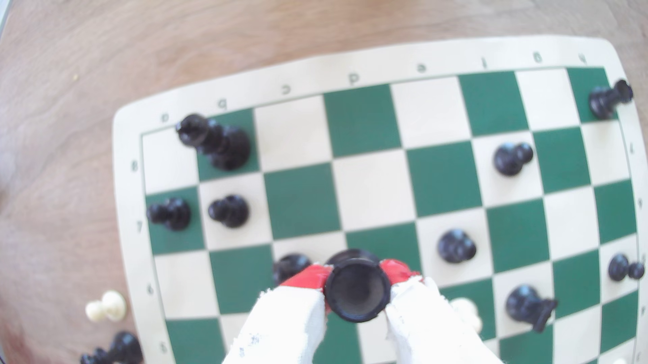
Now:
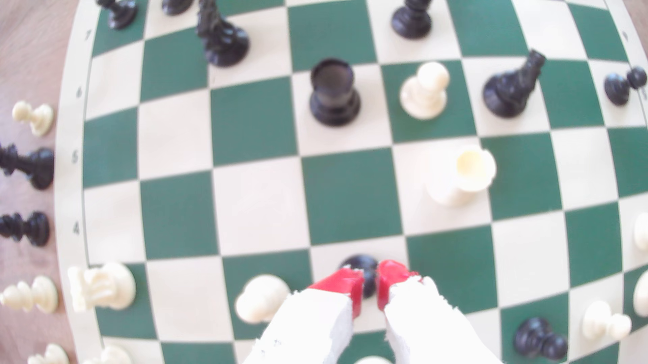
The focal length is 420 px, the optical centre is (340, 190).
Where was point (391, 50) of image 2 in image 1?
[437, 278]
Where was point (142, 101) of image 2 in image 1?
[222, 315]
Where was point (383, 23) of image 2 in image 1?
[430, 251]
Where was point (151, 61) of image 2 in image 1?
[220, 278]
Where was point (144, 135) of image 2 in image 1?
[231, 344]
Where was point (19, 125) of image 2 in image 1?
[85, 300]
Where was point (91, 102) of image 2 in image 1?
[167, 305]
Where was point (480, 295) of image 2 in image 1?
out of view
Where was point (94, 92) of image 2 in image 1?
[167, 295]
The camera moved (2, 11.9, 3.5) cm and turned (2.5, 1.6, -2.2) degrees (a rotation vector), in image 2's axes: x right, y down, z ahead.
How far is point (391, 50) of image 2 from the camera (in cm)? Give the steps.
In image 1: (437, 278)
Lens distortion: too large to triangulate
Depth by eye ~ 17.3 cm
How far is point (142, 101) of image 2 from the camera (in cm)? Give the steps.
In image 1: (222, 315)
Lens distortion: too large to triangulate
Depth by eye ~ 17.4 cm
